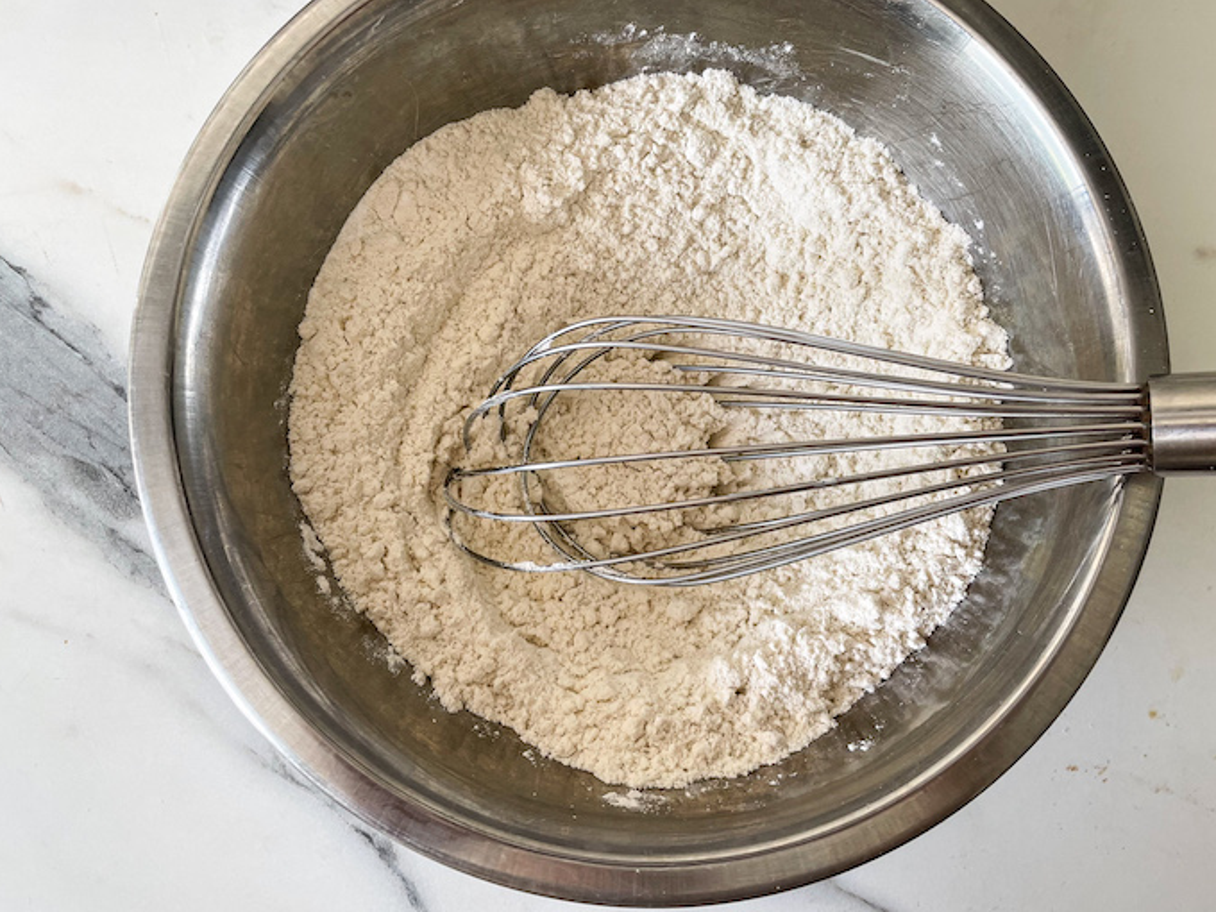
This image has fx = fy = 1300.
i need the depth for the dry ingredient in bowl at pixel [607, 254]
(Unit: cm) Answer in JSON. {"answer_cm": 32.3}
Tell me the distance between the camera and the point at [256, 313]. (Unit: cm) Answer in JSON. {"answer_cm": 29.1}
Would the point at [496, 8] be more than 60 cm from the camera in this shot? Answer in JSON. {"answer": false}
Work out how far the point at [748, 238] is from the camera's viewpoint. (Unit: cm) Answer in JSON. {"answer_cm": 32.5}
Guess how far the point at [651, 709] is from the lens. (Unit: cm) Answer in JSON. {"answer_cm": 30.0}
